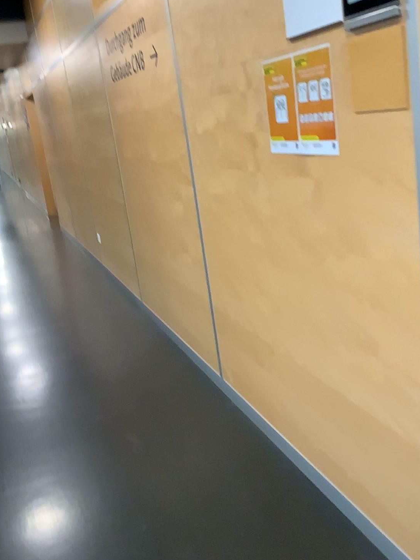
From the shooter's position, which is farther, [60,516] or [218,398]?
[218,398]

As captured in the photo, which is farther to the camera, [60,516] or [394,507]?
[60,516]

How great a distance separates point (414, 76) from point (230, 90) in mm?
1048

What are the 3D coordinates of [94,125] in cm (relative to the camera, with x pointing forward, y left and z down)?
(476, 91, -122)

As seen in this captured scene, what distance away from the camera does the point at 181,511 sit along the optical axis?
229 cm

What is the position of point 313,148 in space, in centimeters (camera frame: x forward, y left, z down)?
(178, -31, -39)

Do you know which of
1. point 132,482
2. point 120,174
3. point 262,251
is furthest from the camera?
point 120,174

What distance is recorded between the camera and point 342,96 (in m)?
1.58

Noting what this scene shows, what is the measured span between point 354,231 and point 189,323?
188 cm

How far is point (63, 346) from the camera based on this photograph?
4.14 m

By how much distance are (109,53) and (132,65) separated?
16.6 inches

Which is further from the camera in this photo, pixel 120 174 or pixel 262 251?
pixel 120 174

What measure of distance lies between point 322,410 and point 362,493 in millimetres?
288

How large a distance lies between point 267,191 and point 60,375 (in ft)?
6.81

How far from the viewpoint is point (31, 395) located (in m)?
3.46

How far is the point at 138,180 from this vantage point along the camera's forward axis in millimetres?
3865

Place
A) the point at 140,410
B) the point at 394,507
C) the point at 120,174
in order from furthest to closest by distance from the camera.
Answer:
the point at 120,174 → the point at 140,410 → the point at 394,507

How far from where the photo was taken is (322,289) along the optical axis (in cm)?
194

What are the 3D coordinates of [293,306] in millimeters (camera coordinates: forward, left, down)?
(2169, -295, 93)

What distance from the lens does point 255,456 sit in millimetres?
2578

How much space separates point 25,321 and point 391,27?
400 cm

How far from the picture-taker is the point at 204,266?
298 centimetres

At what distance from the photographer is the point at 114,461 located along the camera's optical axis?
105 inches
